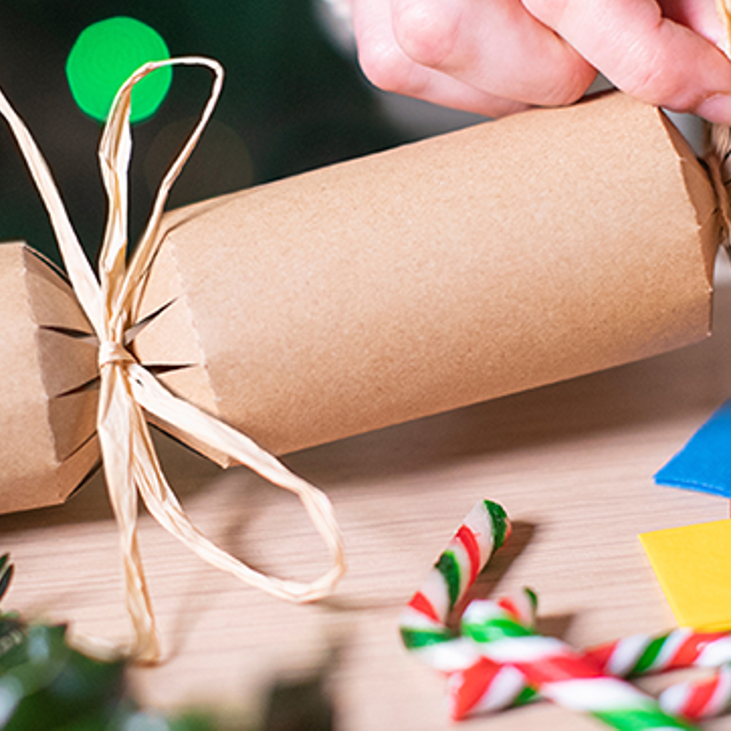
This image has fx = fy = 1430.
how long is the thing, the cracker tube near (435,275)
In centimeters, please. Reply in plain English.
Roughly 10.9 cm at its longest.
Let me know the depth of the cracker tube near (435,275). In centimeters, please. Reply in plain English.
Depth: 26.2 cm.
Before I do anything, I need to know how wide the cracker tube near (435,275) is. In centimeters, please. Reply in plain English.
4.8 cm, roughly.
